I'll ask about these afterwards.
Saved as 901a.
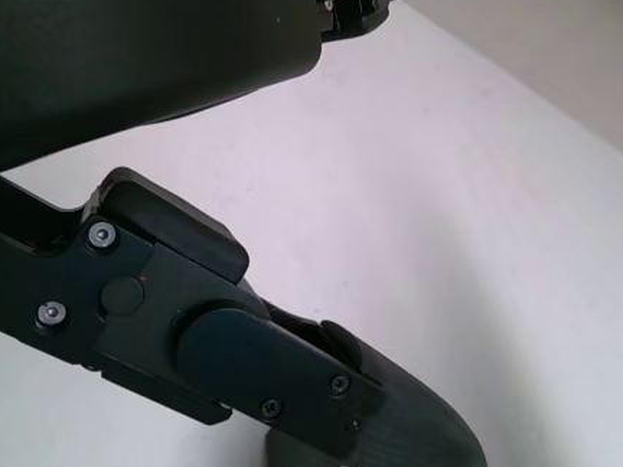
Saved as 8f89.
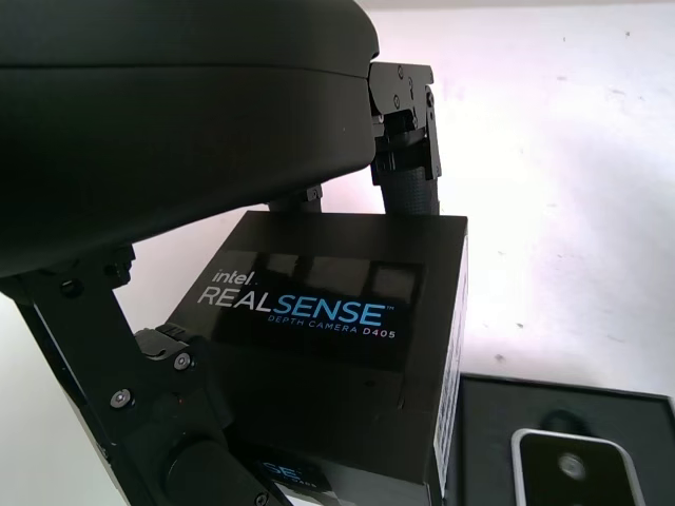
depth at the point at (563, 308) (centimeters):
24.1
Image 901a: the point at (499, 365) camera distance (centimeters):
35.8
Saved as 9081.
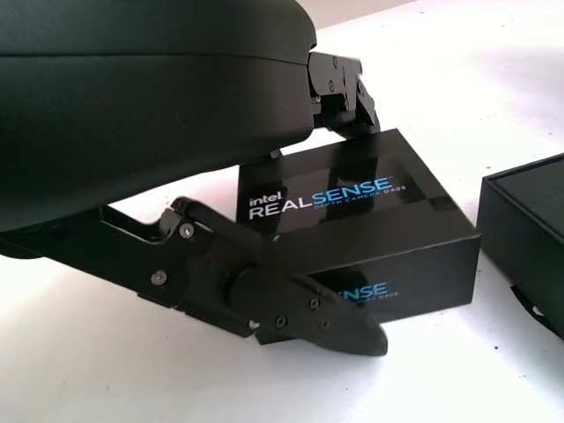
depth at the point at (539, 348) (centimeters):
11.8
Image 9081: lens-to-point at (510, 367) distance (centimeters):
11.6
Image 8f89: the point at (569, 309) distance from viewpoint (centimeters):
24.0
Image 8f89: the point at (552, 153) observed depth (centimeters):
30.6
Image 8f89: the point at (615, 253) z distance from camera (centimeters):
25.4
